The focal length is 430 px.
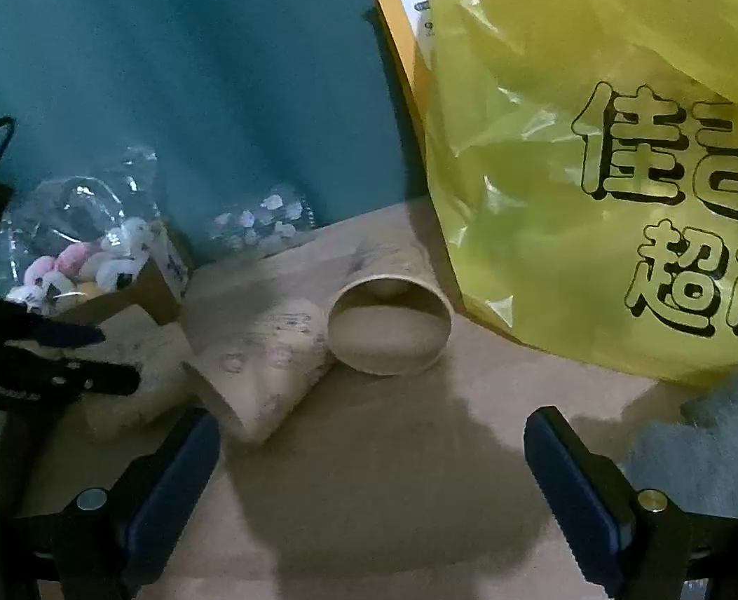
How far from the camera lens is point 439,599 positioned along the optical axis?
0.153 metres

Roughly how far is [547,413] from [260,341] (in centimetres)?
17.9

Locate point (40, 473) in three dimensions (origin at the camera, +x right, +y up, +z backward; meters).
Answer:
(-0.292, -0.156, -0.280)

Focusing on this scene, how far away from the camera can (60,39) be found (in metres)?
0.294

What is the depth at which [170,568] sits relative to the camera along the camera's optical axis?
197 mm

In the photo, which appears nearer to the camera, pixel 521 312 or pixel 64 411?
pixel 521 312

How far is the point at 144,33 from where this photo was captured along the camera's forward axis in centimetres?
32.3

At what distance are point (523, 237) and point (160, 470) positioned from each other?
211 millimetres

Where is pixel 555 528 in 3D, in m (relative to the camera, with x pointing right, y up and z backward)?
(0.083, -0.102, -0.160)

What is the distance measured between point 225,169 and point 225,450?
0.295 meters

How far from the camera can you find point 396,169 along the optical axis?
1.336 feet

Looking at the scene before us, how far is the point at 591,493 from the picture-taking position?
0.237ft

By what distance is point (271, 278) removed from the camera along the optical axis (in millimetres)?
405

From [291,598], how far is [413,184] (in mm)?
369

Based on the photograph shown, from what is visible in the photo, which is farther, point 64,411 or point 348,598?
point 64,411

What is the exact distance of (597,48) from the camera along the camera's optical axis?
15.3cm

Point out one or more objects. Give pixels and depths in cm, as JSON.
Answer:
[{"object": "yellow plastic bag", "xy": [679, 169], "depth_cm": 16.3}]

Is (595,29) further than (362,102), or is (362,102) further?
(362,102)
